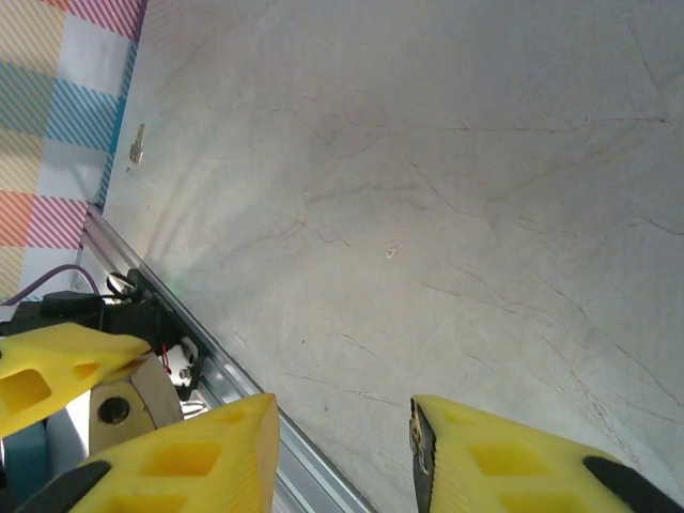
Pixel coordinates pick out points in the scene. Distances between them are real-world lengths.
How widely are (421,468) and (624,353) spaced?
166mm

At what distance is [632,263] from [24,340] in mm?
242

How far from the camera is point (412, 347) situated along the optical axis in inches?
10.73

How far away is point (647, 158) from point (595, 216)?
3.3 centimetres

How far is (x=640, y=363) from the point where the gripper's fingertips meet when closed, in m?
0.172

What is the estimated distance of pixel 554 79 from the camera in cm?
22.2

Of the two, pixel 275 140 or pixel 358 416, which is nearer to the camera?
pixel 358 416

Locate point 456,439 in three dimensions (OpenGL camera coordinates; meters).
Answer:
(0.020, -0.030, -0.069)

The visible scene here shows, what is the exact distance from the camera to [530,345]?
0.225m

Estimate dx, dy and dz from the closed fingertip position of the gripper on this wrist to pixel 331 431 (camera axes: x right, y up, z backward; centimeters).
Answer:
(-0.5, -9.5, -22.2)

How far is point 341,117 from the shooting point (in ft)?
1.058

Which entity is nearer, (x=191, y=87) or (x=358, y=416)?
(x=358, y=416)

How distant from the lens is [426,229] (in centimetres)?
27.0

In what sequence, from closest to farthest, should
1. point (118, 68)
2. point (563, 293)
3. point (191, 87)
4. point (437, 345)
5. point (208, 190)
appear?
point (563, 293) < point (437, 345) < point (208, 190) < point (191, 87) < point (118, 68)

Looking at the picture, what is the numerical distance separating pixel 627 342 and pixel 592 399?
33 mm

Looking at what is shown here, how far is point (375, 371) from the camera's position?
291 millimetres

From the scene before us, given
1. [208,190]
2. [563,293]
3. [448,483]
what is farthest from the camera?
[208,190]

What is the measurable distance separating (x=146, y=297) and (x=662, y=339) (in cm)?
49.4

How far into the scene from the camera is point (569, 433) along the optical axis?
0.210m

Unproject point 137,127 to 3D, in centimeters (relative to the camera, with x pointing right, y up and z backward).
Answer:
(-27.3, 17.8, -57.0)

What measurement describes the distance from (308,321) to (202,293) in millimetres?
159

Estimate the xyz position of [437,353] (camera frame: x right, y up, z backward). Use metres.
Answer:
(0.063, -0.059, -0.261)

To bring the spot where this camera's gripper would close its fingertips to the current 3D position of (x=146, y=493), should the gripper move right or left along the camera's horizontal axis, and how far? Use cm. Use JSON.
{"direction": "left", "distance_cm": 2.8}

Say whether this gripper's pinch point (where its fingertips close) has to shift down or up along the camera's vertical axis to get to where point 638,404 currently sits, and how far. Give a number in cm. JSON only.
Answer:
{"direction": "down", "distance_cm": 3.3}

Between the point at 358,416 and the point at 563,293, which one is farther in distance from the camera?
the point at 358,416

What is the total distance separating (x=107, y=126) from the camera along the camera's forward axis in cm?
65.1

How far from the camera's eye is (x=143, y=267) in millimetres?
539
